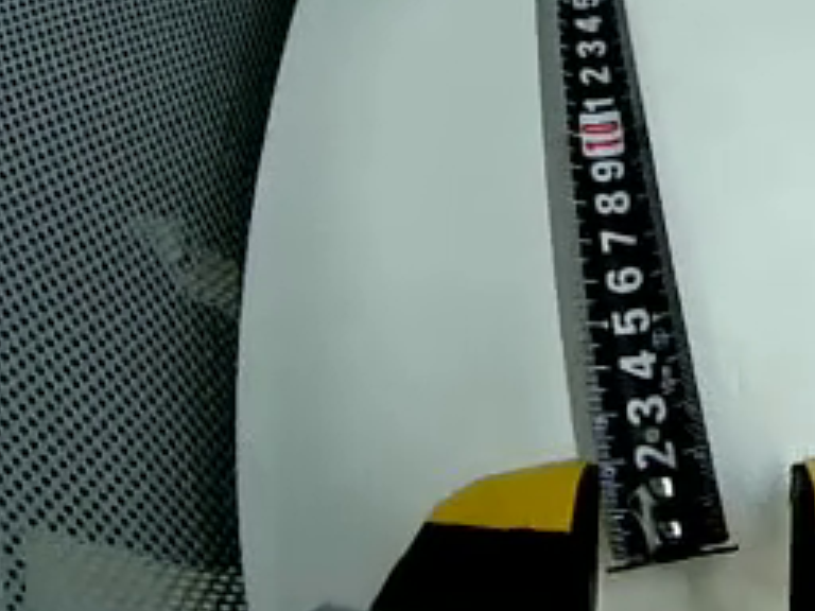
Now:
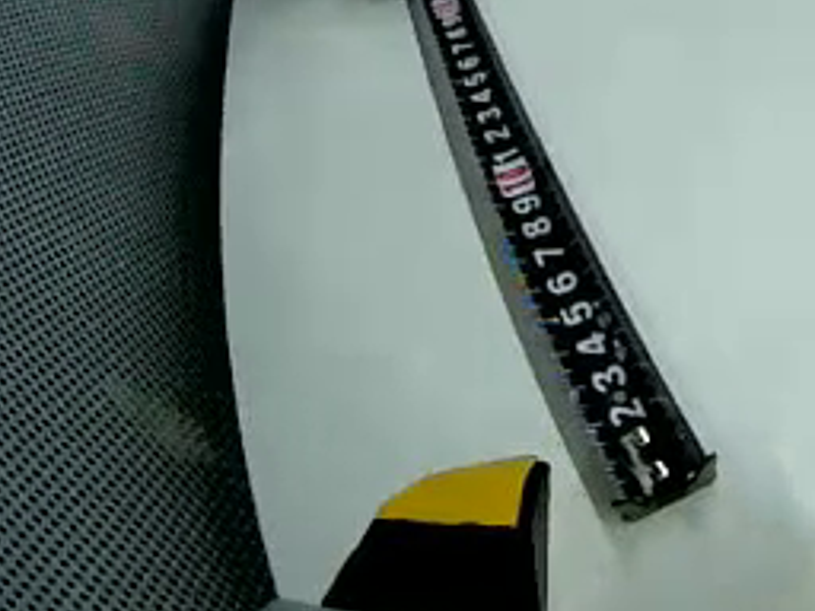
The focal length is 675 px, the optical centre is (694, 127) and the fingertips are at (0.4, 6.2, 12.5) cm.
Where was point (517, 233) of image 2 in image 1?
[588, 205]
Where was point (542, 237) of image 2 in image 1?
[616, 216]
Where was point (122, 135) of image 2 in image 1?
out of view
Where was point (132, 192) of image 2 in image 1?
[190, 46]
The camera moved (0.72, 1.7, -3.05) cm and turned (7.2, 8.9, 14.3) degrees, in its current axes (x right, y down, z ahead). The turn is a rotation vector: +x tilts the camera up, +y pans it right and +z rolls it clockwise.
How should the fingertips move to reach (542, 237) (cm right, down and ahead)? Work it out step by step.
In image 1: (616, 216)
Lens distortion: small
Without the rotation = (616, 216) rotated by (-7.2, -8.9, -14.3) degrees = (541, 339)
Parallax in y = 339 - 237 = 102 px
Pixels from centre = 339 - 127 = 212 px
Depth = (focal length × move down - pixels from centre × move ahead) / parallax = (675 × 1.7 - 212 × (-3.05)) / 102 = (1147.5 - (-646.6)) / 102 = 1794.1 / 102 = 17.6 cm
Right of the camera = (x - centre x) × depth / focal length = (542 - 694) × 17.6 / 675 = -4.0 cm
Down from the camera = (y - centre y) × depth / focal length = (237 - 127) × 17.6 / 675 = 2.9 cm
Offset = (right, down, depth) - fingertips = (-4.0, 2.9, 17.6) - (0.4, 6.2, 12.5) = (-4.4, -3.3, 5.1) cm
Would closing now pinch that exact spot? no
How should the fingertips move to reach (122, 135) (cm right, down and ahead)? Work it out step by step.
In image 1: out of view, so can't triangulate
Depth by eye ≈ 20.6 cm
Right of the camera ≈ -23.8 cm
Down from the camera ≈ 0.3 cm
Offset = (right, down, depth) - fingertips = (-23.8, 0.3, 20.6) - (0.4, 6.2, 12.5) = (-24.2, -5.9, 8.1) cm
Would closing now pinch that exact spot? no
